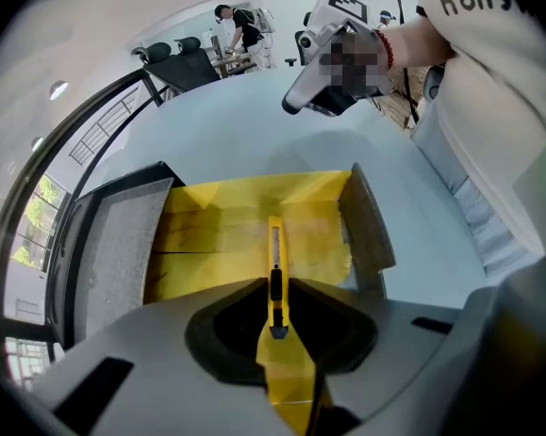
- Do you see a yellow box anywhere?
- Yep.
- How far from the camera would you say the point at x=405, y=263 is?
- The point at x=405, y=263 sits about 0.109 m away.
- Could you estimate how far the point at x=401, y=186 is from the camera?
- Estimated at 0.146 m.
